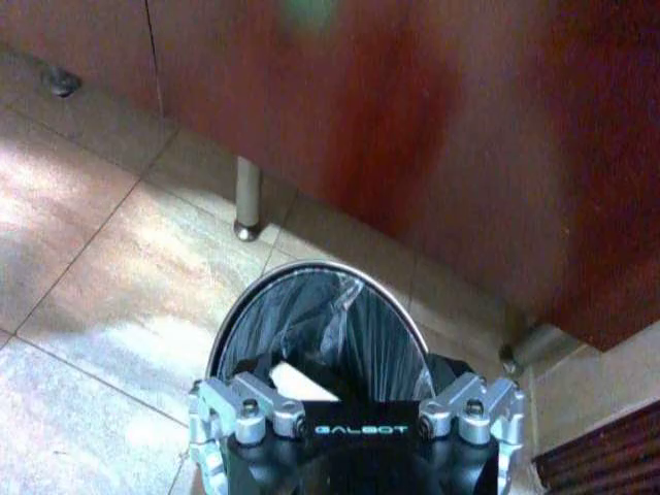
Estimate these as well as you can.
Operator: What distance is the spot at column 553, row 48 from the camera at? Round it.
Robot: 0.34 metres, roughly.
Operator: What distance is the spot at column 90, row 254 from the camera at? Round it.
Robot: 0.69 metres, roughly.
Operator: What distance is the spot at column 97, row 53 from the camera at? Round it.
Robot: 0.51 metres, roughly.
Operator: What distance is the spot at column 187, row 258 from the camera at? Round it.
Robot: 0.73 metres, roughly.
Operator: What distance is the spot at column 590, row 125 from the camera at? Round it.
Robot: 0.36 metres, roughly.
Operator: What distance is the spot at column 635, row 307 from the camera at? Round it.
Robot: 0.47 metres, roughly.
